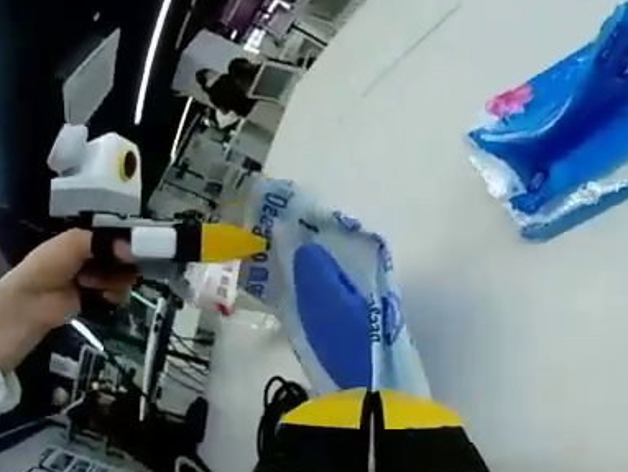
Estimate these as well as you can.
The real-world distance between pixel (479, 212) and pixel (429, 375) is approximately 10.7 cm.
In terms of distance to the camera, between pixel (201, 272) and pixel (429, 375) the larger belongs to pixel (201, 272).
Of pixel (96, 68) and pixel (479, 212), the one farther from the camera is pixel (96, 68).
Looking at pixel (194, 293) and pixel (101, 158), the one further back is pixel (194, 293).
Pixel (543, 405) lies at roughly 11.7 cm from the camera.
